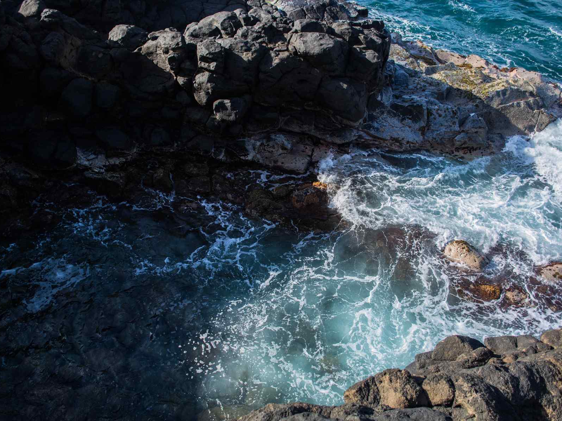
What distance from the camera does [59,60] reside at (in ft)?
55.6

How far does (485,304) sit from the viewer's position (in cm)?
1517

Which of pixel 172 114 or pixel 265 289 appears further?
pixel 172 114

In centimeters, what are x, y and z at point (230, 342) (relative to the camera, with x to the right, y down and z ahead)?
(-163, 432, 1360)

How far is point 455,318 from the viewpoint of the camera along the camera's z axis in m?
14.7

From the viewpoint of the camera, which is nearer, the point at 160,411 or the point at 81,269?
the point at 160,411

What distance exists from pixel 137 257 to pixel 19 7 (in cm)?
1189

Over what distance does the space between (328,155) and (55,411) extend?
14.8m

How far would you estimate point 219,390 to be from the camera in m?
12.3

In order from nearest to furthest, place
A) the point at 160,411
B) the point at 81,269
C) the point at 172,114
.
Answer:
the point at 160,411, the point at 81,269, the point at 172,114

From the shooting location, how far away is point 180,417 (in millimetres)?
11670

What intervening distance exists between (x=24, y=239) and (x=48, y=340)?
190 inches

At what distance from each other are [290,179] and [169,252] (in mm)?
6539

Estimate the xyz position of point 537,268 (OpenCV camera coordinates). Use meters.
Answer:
(10.15, 2.31, 16.43)

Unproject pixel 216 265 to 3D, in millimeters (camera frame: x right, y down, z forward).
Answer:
(-2519, 2125, 16192)

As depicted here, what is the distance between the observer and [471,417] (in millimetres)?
8821

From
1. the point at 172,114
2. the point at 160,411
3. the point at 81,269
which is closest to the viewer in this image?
the point at 160,411

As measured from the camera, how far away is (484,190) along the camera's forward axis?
19904 mm

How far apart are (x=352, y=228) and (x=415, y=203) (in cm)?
352

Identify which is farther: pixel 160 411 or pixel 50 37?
pixel 50 37

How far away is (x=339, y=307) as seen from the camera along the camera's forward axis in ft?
48.8

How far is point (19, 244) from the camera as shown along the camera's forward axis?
616 inches

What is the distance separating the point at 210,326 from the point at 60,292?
5.39 meters
